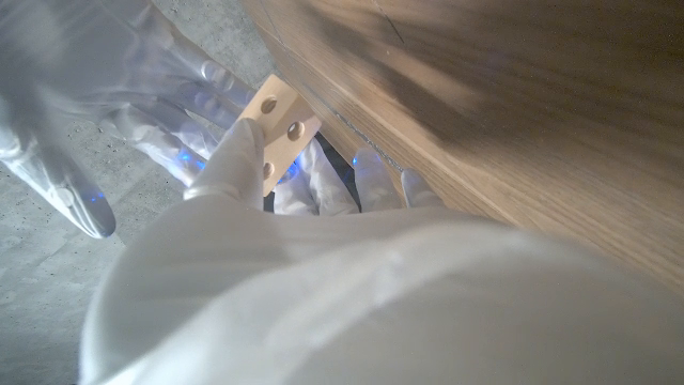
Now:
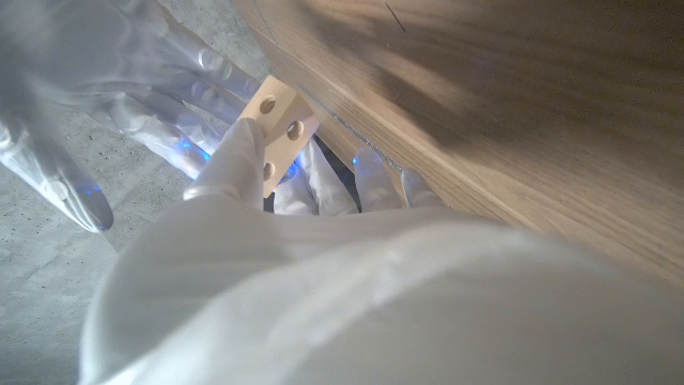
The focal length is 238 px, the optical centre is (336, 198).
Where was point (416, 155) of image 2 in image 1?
[413, 155]
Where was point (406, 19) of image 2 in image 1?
[403, 30]
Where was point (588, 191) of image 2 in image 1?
[561, 193]
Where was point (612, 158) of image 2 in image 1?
[579, 164]
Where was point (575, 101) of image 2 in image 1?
[547, 112]
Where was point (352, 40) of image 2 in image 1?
[354, 44]
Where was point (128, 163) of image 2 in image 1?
[135, 155]
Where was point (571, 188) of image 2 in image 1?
[548, 189]
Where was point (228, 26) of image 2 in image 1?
[234, 22]
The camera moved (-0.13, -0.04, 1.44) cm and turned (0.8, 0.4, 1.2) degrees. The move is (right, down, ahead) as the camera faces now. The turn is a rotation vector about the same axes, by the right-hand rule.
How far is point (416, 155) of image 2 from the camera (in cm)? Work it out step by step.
Match in image 1: (413, 155)
Lens distortion: small
Without the rotation = (413, 155) rotated by (-0.8, -0.4, -1.2) degrees = (410, 157)
Disparity in x = 410 - 416 = -6 px, too small to triangulate
Depth ≈ 26.1 cm
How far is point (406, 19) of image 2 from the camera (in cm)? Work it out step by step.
Match in image 1: (403, 30)
Lens distortion: small, but non-square pixels can throw off triangulation
Depth ≈ 14.9 cm
